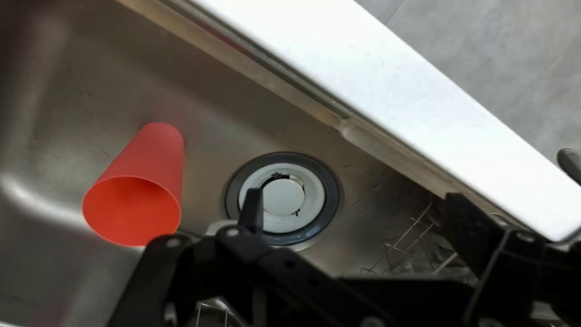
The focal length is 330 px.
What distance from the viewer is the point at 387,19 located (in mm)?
1061

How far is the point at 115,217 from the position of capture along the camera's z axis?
1.145 ft

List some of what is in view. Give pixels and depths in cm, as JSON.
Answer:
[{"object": "cup", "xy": [159, 154], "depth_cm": 36.3}]

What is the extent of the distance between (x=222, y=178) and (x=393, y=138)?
304mm

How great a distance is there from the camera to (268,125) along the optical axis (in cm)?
45.9

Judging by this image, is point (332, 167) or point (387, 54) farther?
point (332, 167)

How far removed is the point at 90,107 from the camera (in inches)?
16.38

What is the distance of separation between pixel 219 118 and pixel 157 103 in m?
0.079

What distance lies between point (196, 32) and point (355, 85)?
114 millimetres

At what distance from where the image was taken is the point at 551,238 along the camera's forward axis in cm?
33.7

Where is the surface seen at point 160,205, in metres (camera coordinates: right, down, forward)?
(-0.152, 0.046, 0.386)

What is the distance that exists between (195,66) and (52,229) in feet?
1.003

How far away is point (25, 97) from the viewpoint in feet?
1.285

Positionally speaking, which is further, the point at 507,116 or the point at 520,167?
the point at 507,116

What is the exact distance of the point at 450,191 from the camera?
30.5 cm

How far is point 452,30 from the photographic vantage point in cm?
110.6

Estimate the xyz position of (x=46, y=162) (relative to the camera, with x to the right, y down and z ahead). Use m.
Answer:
(-0.326, -0.003, 0.444)

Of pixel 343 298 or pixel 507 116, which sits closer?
pixel 343 298
